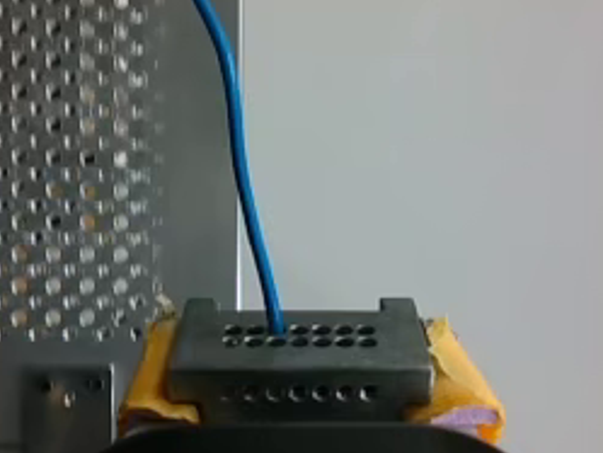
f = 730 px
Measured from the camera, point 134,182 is 0.45m away.
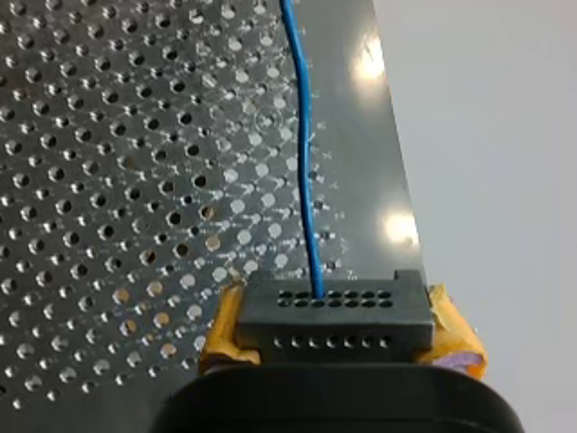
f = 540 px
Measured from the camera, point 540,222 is 0.38m away.
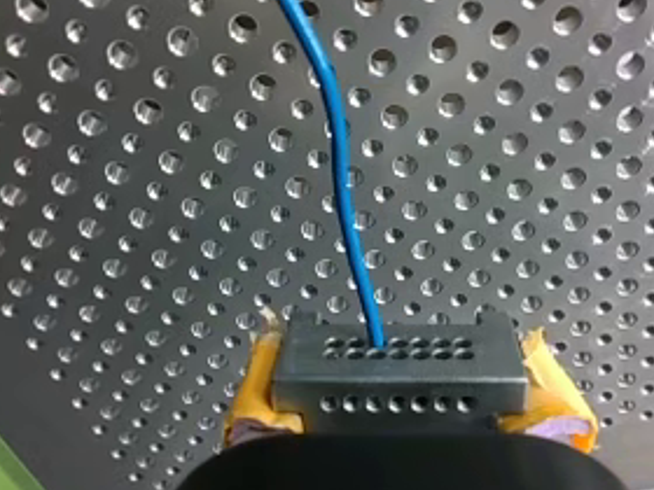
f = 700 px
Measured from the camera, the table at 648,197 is 0.26m away.
